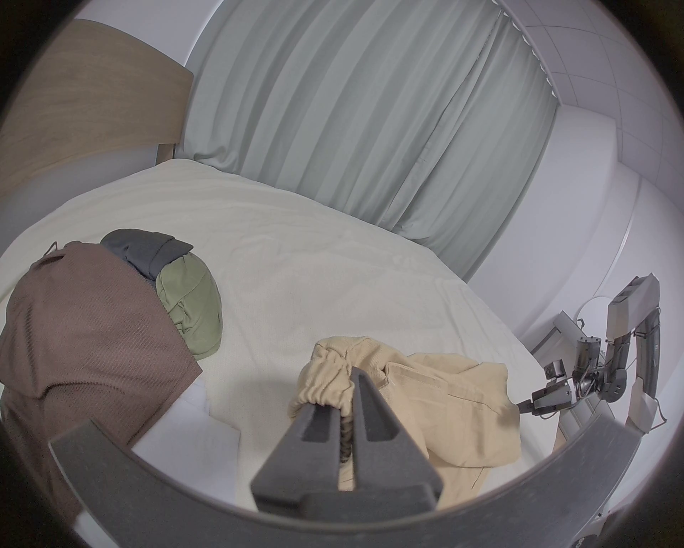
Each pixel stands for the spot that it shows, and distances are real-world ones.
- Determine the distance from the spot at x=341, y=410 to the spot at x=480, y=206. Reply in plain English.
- Taking depth into account, the spot at x=341, y=410 and the spot at x=480, y=206 are 6.4ft apart.
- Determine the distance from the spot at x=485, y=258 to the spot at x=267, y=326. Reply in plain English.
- Taking depth into account, the spot at x=485, y=258 and the spot at x=267, y=326 are 7.5ft apart.
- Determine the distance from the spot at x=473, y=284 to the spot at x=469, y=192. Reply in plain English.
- Taking depth into account, the spot at x=473, y=284 and the spot at x=469, y=192 are 3.5ft apart.
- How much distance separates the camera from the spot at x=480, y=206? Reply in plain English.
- The spot at x=480, y=206 sits 4.5ft from the camera.
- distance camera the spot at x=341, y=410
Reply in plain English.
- The z-distance from the camera to the spot at x=341, y=410 is 0.2ft.
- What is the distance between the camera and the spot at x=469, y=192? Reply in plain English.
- The spot at x=469, y=192 sits 4.2ft from the camera.
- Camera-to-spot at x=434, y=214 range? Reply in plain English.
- From where the picture was taken, the spot at x=434, y=214 is about 4.4ft away.
